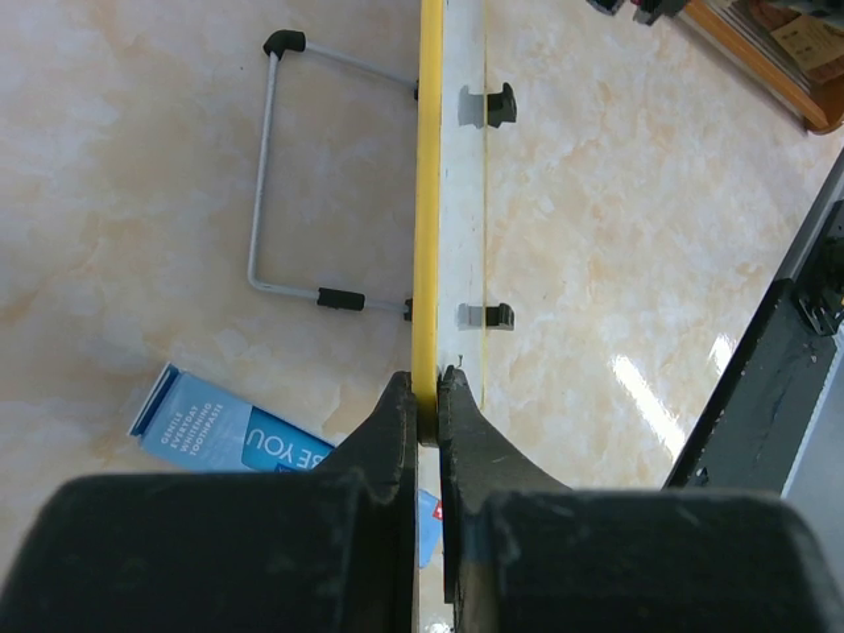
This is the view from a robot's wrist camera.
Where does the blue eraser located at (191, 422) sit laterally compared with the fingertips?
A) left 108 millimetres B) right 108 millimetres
A) left 108 millimetres
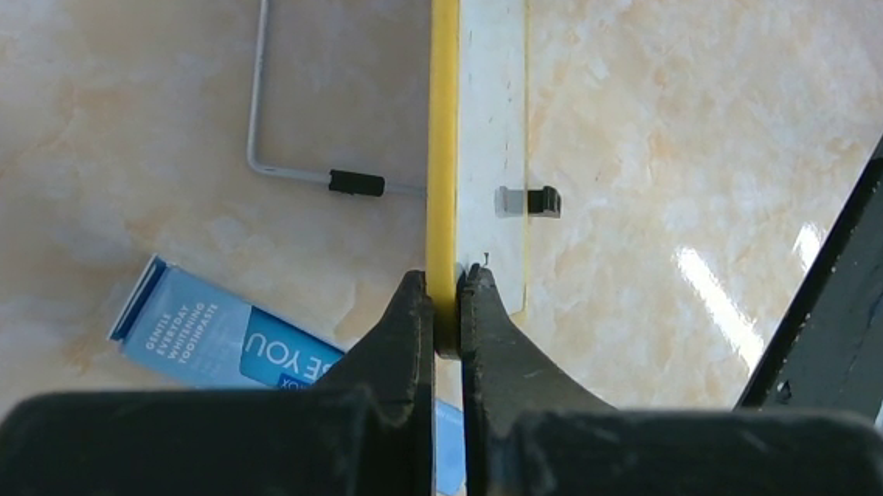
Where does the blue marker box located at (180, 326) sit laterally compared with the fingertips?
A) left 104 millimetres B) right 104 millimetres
A) left 104 millimetres
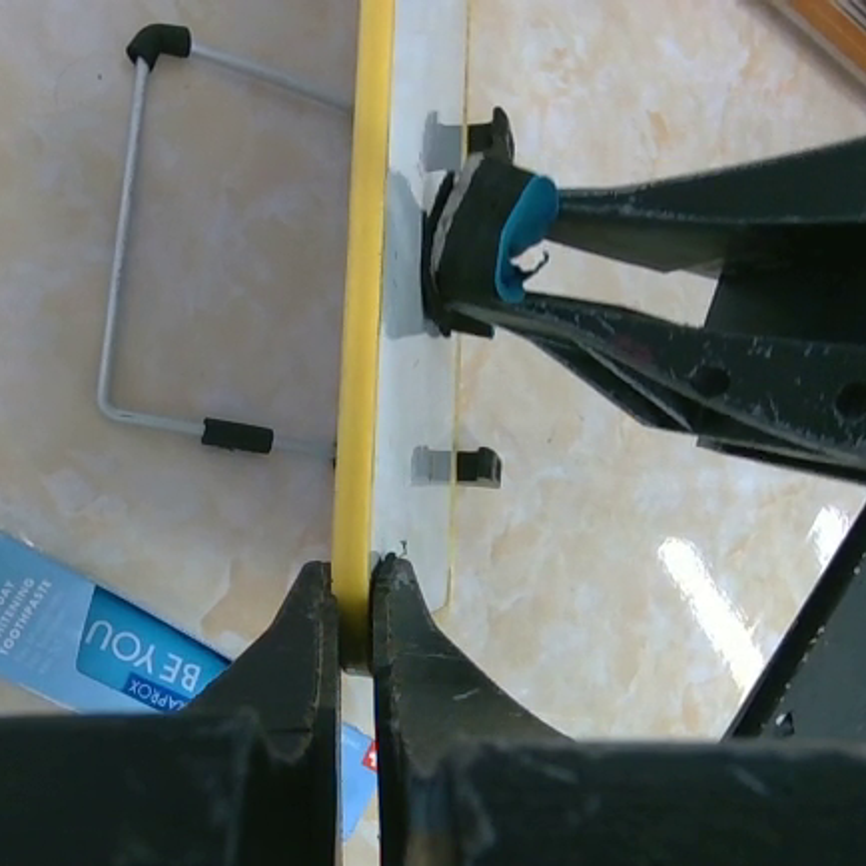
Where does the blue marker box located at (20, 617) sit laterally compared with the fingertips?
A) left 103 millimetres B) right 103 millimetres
A) left 103 millimetres
